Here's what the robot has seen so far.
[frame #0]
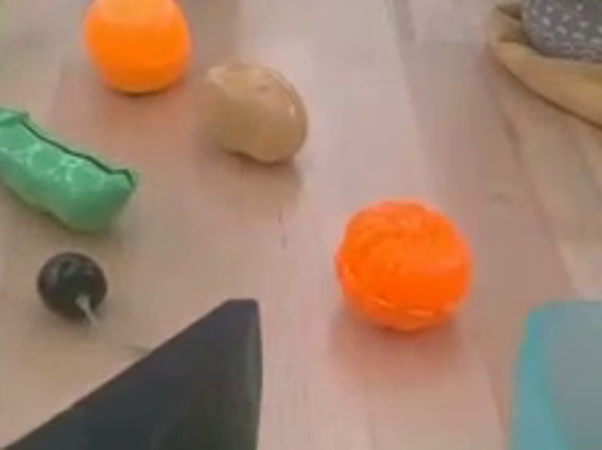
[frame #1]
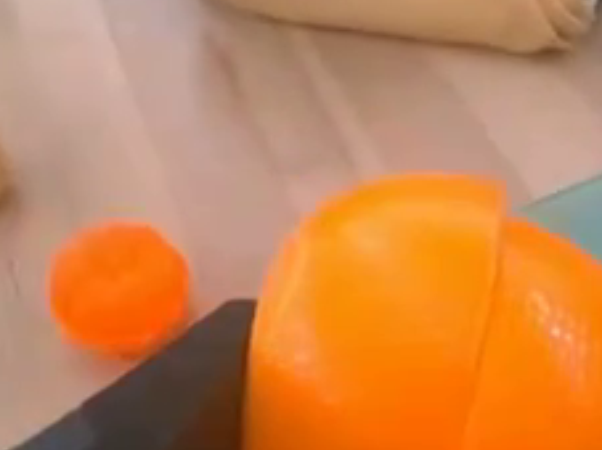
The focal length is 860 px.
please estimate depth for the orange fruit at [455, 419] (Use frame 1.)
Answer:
The z-distance from the camera to the orange fruit at [455, 419] is 8.3cm.
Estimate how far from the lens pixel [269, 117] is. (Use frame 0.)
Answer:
Pixel [269, 117] has a depth from the camera of 39.8cm.
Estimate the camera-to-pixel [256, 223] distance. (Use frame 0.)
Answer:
Seen from the camera, pixel [256, 223] lies at a depth of 38.4cm.
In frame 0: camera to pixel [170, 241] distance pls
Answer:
The depth of pixel [170, 241] is 37.1cm.
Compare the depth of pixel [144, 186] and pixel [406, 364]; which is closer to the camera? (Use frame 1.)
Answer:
Pixel [144, 186] and pixel [406, 364] differ in depth, and the closer of them is pixel [406, 364].
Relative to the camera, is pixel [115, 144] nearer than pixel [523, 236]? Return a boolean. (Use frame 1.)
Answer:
false
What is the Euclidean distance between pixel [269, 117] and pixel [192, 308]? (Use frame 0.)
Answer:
From pixel [269, 117] to pixel [192, 308] it is 10.3cm.
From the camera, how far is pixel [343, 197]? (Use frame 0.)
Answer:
Pixel [343, 197] is at a depth of 40.0cm.
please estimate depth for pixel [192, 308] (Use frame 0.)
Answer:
The distance from the camera to pixel [192, 308] is 34.2cm.
